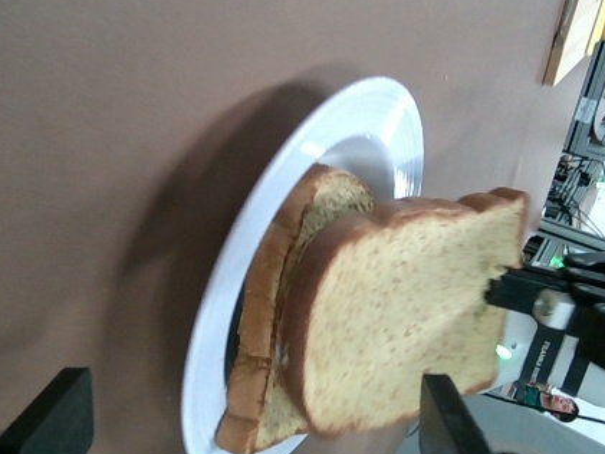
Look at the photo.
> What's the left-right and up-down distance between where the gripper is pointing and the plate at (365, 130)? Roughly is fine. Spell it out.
Five centimetres to the right, eight centimetres up
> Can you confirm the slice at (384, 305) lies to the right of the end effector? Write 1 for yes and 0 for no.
1
